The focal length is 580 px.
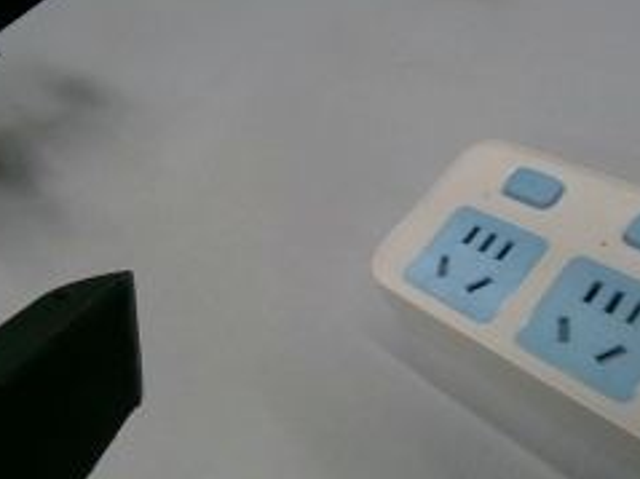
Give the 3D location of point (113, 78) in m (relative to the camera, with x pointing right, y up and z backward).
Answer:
(-0.141, 0.110, -0.411)

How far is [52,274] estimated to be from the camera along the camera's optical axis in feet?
1.006

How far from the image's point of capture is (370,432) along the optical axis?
19.1cm

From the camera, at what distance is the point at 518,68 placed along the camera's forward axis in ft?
0.867

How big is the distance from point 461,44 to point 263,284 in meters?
0.157

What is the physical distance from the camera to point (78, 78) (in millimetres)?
431

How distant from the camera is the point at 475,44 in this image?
28.6 centimetres

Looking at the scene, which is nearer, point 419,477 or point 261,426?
point 419,477

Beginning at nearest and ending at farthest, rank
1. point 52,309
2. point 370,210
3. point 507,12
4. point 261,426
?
point 52,309 → point 261,426 → point 370,210 → point 507,12

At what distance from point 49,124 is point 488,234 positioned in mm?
333

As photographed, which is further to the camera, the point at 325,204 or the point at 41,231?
the point at 41,231

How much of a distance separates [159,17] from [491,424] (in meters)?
0.386

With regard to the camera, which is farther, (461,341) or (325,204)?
(325,204)

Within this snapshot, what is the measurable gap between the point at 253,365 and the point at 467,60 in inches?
6.95

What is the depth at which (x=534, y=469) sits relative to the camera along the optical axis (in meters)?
0.164

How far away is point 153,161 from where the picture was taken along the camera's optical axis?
332 mm

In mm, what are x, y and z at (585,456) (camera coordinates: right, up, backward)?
(76, -62, -161)

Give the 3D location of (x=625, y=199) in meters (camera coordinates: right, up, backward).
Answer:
(0.093, 0.012, -0.171)

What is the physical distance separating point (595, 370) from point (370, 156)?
0.149 m

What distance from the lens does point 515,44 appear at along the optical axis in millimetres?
275

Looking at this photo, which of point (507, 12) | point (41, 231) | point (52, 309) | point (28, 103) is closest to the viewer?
point (52, 309)

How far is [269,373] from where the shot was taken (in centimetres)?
22.0

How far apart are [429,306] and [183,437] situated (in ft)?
0.354
